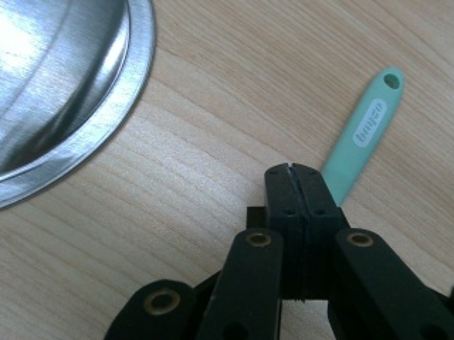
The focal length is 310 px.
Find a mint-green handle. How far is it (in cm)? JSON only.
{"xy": [363, 133], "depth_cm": 12.2}
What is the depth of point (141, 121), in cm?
11.7
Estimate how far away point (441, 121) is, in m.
0.14
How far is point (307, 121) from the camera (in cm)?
12.8
